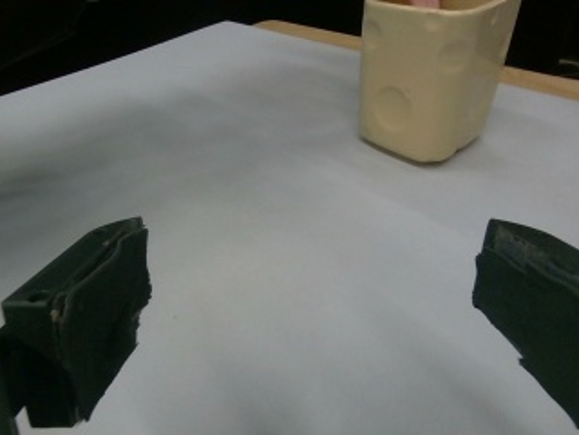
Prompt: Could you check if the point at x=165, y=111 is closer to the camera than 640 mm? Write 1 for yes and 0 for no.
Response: 1

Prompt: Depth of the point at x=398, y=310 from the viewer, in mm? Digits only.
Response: 208

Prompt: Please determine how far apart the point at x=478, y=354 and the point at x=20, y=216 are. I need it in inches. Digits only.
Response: 12.6

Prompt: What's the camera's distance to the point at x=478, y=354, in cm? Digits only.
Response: 18.8

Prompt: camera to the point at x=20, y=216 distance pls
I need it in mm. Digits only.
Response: 291

